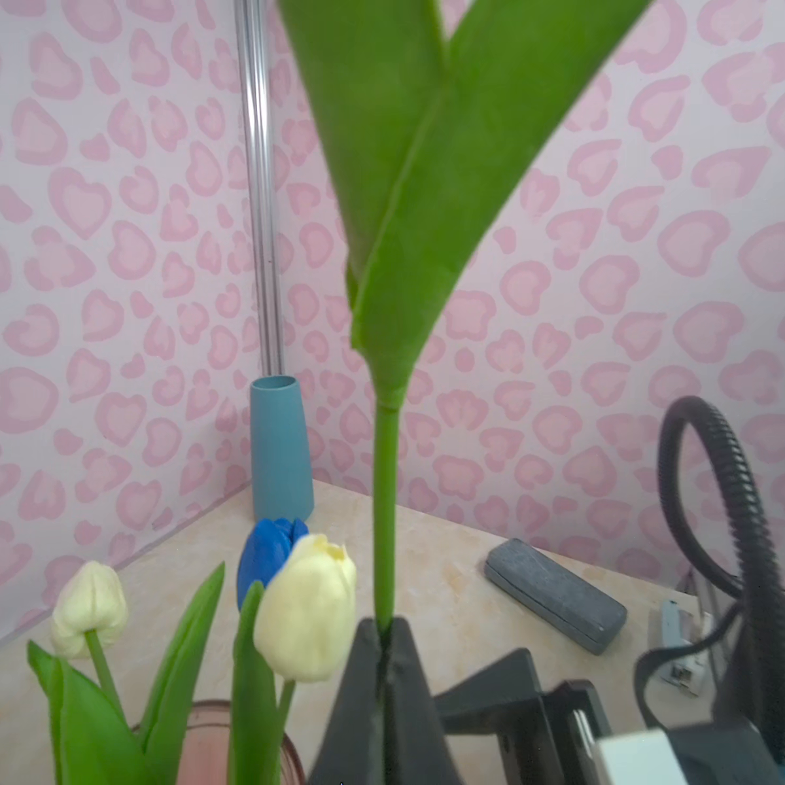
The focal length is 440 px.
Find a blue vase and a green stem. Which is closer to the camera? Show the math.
Blue vase: pixel (280, 437), depth ≈ 65.6 cm
Green stem: pixel (93, 639), depth ≈ 21.2 cm
Comparison: 21.2 < 65.6
Closer: green stem
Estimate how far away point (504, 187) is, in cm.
6.3
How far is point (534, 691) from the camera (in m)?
0.21
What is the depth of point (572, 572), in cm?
56.4
